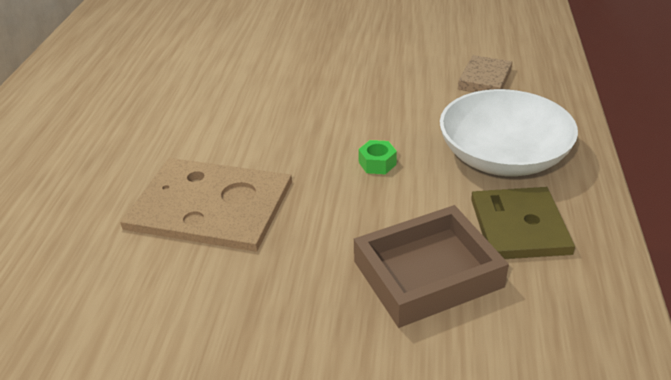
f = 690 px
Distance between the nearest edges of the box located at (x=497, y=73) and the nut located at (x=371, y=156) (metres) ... 0.15 m
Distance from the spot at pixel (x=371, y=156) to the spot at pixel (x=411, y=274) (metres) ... 0.15 m
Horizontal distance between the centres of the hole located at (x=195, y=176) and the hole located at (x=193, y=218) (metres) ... 0.06 m
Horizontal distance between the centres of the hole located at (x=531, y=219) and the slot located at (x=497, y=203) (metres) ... 0.03 m
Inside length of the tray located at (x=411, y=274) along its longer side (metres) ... 0.08 m
